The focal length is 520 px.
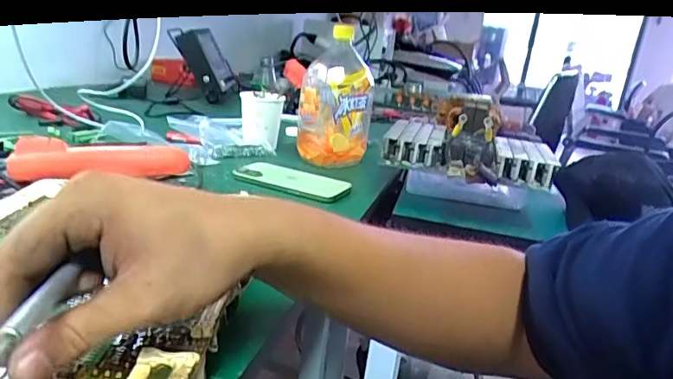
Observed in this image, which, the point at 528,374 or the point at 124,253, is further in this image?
the point at 528,374

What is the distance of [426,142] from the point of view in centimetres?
64.1

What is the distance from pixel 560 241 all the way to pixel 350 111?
45.6 cm

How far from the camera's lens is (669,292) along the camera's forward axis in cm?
27.2

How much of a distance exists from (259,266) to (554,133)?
3.779ft

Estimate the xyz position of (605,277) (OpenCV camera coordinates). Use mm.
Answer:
(158, 52, 309)

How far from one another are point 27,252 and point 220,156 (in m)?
0.59

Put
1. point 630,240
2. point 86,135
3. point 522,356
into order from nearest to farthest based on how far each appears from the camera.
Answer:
point 630,240 → point 522,356 → point 86,135

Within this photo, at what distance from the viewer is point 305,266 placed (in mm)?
278

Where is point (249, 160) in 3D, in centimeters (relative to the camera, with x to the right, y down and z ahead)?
(-13.1, -4.4, 78.8)

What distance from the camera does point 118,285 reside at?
8.97 inches

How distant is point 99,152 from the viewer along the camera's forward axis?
540 millimetres

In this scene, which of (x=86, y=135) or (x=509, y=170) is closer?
(x=509, y=170)

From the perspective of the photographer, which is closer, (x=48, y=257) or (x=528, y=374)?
(x=48, y=257)

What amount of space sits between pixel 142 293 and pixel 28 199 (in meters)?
0.27

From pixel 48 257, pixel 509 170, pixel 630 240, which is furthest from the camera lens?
pixel 509 170

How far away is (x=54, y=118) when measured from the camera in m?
0.87

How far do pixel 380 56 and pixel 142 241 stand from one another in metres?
2.12

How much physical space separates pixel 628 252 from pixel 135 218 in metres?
0.27

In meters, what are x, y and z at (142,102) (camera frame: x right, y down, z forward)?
(-0.430, -0.192, 1.162)

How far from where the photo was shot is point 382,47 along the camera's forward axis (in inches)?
89.36

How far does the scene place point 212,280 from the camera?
241mm

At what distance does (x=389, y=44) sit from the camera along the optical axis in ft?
8.02
